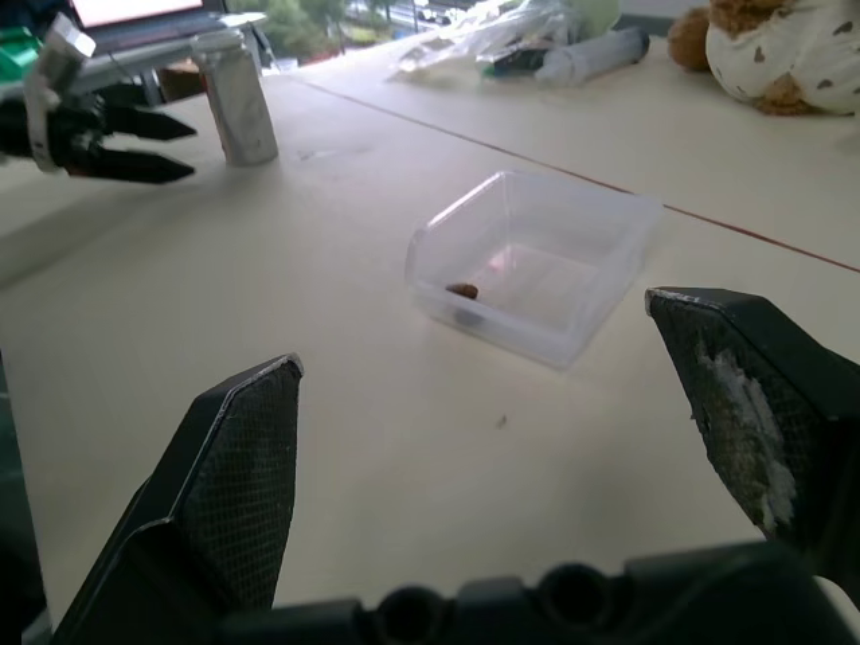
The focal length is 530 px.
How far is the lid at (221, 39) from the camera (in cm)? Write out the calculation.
True size: about 3.8 cm
Opposite edges: (193, 45), (243, 36)
Size in the image = sqrt((243 - 193)^2 + (45 - 36)^2) = 51 px
Depth = focal length * true size / size in the image = 530 * 3.8 / 51 = 39.5 cm
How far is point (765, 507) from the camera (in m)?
0.068
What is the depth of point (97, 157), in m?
0.381
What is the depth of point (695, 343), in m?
0.083
